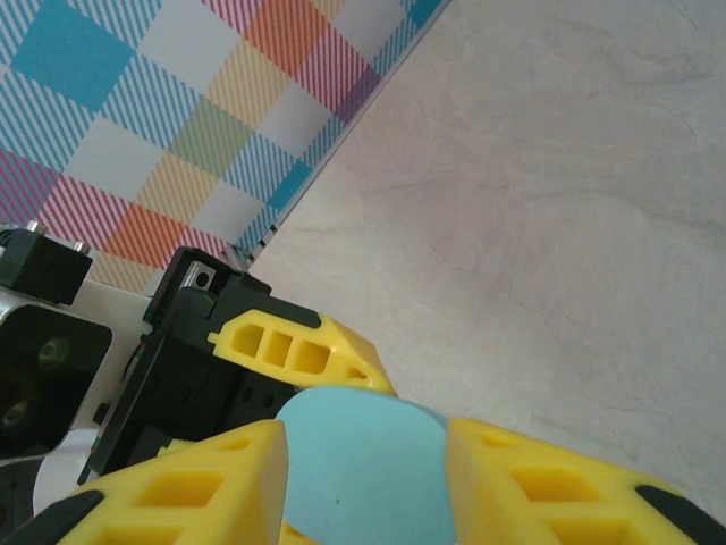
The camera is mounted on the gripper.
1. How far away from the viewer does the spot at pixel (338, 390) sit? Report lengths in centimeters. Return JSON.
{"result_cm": 12.4}
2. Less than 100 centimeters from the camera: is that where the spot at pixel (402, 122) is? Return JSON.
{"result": true}
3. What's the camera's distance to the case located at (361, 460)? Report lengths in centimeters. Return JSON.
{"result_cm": 11.3}
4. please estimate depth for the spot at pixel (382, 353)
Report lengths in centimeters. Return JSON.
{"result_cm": 47.5}
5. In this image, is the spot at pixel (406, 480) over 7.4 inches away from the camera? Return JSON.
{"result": false}
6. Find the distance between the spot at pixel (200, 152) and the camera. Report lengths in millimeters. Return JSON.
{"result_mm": 606}
